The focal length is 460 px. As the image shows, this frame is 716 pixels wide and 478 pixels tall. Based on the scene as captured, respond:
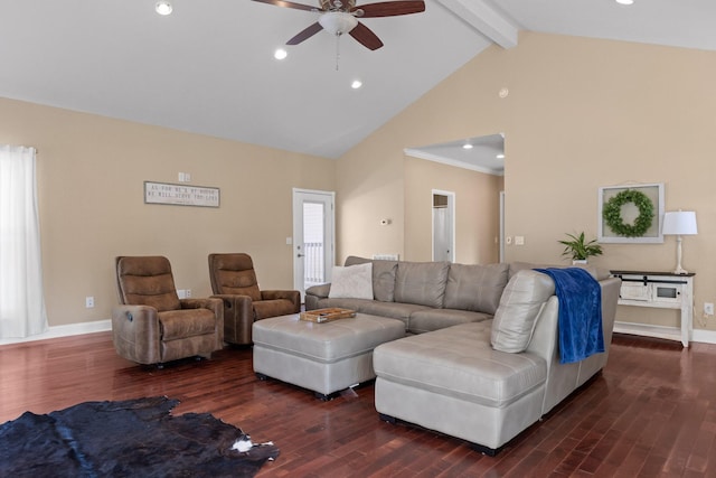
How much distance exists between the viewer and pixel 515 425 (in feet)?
8.18

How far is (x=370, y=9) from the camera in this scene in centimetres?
363

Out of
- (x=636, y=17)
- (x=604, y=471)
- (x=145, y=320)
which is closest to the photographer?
(x=604, y=471)

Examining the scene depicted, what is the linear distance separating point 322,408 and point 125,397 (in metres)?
1.43

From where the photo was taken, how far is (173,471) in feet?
7.27

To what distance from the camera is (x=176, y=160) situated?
6207mm

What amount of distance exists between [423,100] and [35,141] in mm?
5170

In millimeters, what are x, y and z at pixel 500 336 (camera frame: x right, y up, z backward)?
(853, -582, -2754)

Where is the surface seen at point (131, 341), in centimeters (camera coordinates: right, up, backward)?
(-194, -88, -394)

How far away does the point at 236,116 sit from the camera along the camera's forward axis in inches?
249

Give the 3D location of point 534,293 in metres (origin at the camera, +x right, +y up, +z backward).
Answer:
(1.02, -0.32, -2.67)

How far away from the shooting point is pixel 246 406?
3.12m

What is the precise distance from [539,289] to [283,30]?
154 inches

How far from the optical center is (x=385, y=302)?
482cm

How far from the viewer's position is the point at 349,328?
3.47m

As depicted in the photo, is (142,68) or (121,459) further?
(142,68)

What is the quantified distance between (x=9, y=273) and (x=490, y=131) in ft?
20.0

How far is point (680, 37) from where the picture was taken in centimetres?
475

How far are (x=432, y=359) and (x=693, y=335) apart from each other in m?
4.07

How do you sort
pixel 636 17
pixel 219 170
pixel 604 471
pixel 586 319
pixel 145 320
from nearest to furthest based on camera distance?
pixel 604 471 < pixel 586 319 < pixel 145 320 < pixel 636 17 < pixel 219 170

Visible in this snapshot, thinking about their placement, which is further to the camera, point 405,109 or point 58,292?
point 405,109

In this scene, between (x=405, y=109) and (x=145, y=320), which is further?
(x=405, y=109)

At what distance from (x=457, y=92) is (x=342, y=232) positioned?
309cm
